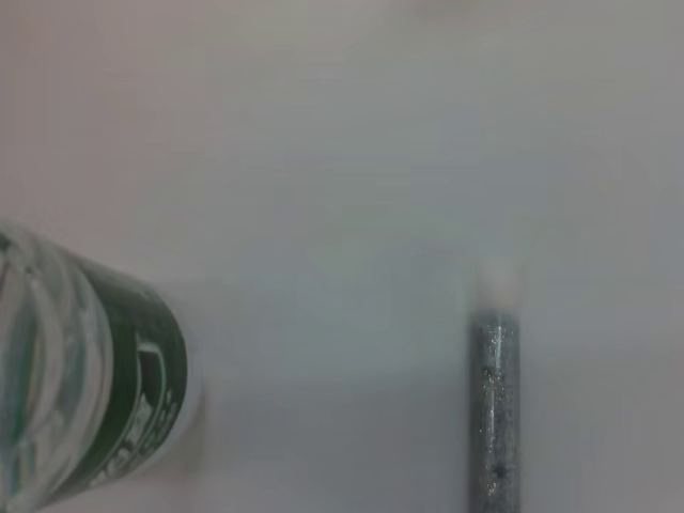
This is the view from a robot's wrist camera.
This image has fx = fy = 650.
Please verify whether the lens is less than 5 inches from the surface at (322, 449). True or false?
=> false
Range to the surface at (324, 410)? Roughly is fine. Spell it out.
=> nine inches
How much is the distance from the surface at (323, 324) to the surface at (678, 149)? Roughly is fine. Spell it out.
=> five inches
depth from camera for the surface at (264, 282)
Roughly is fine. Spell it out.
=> nine inches
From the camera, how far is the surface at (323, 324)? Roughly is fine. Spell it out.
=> nine inches
